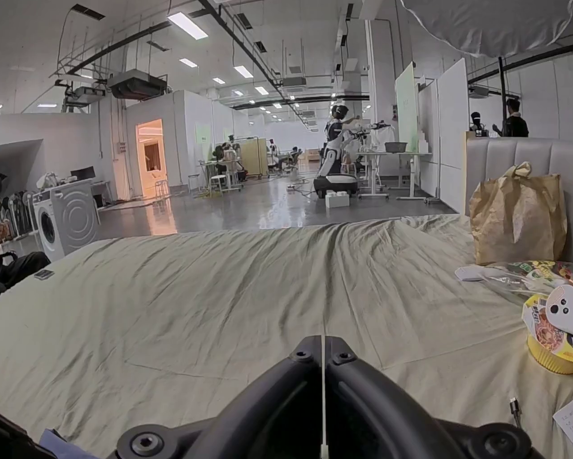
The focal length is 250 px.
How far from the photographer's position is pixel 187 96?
6.323m

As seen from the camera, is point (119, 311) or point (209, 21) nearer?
point (119, 311)

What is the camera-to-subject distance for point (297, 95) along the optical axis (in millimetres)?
7041

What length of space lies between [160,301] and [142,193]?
7.371 m

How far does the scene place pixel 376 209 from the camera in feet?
10.393

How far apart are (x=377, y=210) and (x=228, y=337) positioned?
3001 millimetres

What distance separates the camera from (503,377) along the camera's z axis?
0.749 feet

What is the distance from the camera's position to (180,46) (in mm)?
5613

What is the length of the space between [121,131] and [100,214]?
262.3cm

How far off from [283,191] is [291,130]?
281.9 centimetres

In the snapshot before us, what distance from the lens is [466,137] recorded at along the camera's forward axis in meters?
0.862

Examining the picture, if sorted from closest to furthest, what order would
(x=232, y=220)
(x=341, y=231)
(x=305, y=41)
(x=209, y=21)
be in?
(x=341, y=231)
(x=232, y=220)
(x=209, y=21)
(x=305, y=41)

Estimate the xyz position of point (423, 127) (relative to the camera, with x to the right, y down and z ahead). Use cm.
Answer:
(213.6, -164.7, 344.6)

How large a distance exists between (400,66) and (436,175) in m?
3.551

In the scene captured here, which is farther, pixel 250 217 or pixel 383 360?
pixel 250 217

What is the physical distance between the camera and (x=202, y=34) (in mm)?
3956

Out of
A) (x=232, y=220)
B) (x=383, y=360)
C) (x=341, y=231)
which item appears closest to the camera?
(x=383, y=360)

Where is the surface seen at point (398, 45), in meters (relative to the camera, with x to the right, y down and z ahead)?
(2.510, -4.446, 4.643)

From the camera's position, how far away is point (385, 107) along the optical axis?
5.072 metres

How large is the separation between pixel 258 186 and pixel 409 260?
5.677m

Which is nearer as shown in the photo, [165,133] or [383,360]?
[383,360]

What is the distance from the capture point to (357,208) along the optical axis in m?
3.329

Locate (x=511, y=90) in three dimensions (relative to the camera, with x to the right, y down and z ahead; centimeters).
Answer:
(693.8, -455.2, 507.0)
